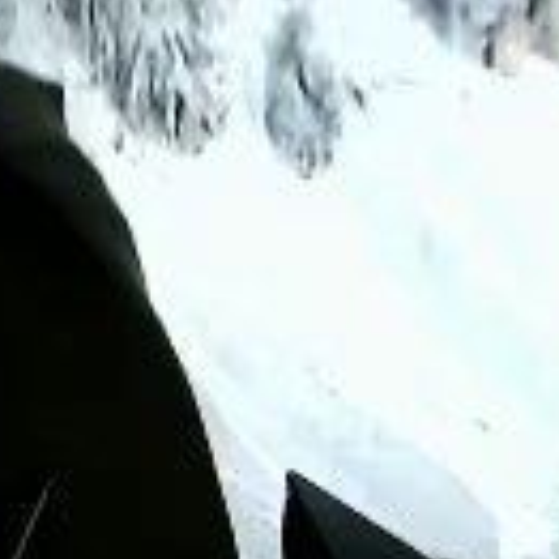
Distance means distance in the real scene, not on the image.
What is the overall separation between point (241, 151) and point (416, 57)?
2.34 inches

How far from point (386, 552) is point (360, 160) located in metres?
0.198

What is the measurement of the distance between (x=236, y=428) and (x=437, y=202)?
0.312 ft

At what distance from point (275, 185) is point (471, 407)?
0.304 feet

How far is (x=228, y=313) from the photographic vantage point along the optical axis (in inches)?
12.66

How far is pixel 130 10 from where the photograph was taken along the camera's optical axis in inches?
12.86

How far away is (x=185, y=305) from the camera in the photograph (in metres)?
0.324

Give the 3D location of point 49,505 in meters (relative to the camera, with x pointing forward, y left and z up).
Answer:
(0.143, 0.035, -0.034)

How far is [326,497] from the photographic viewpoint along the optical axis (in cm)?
15.1

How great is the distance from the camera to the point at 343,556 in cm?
12.8

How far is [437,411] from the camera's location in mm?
313

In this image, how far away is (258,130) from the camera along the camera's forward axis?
319 mm

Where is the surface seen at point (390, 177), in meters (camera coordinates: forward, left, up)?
(0.313, -0.033, 0.031)

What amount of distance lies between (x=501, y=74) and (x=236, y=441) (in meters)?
0.139

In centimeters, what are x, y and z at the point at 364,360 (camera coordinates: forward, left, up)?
(31.5, -2.7, -2.6)

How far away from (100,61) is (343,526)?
0.752 feet

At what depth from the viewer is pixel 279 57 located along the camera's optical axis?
31.9 centimetres

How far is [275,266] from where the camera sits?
12.55 inches
